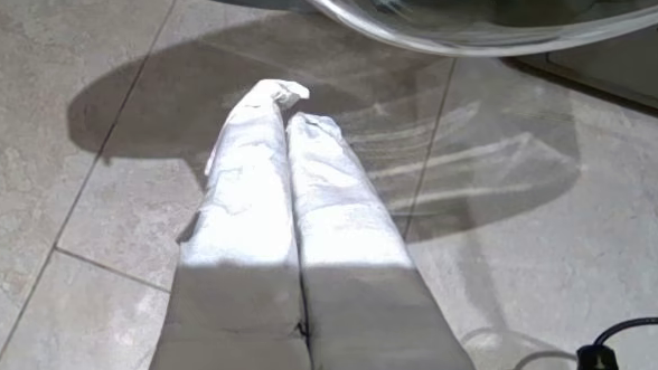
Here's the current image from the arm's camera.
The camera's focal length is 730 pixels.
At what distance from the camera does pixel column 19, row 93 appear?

About 769mm

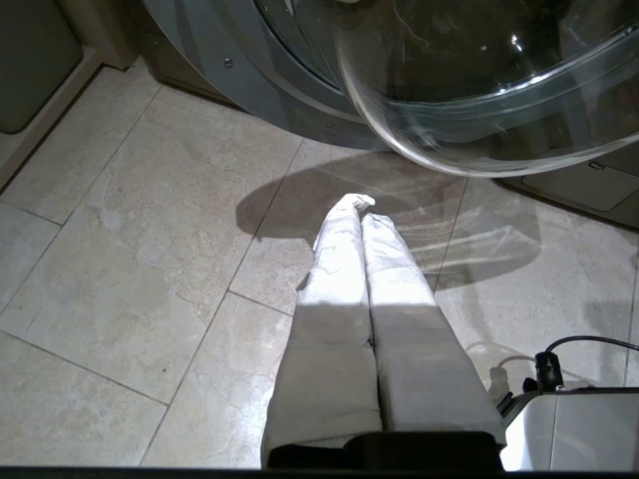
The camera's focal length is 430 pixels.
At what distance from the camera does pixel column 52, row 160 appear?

About 846mm

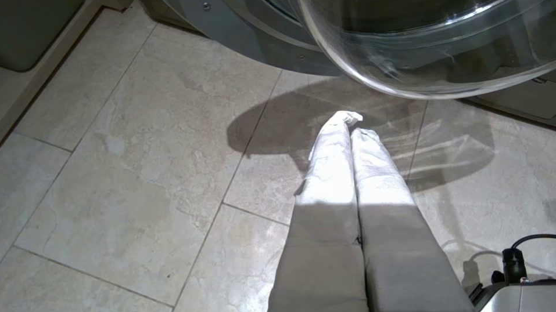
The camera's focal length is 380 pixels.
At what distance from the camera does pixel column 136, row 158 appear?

About 803mm

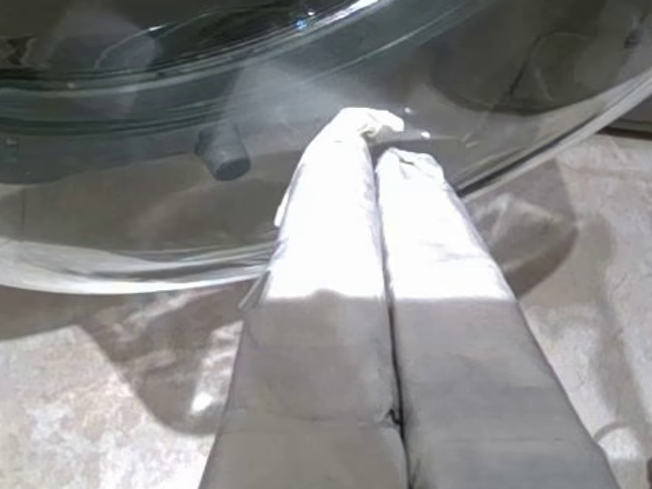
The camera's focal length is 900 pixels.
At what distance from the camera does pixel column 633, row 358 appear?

About 753mm

